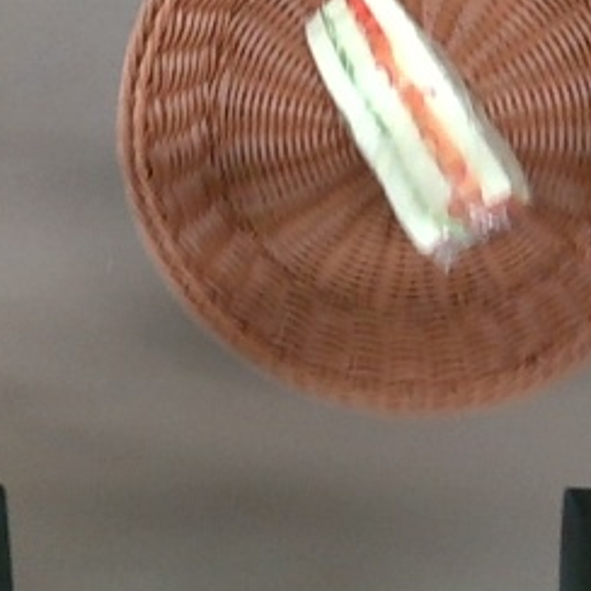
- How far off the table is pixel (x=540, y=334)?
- 3.8 centimeters.
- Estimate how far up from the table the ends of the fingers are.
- 36.3 centimeters.
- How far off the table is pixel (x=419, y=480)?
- 0.0 centimeters.
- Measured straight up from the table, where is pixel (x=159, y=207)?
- 5.1 centimeters.
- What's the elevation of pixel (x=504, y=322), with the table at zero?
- 2.6 centimeters.
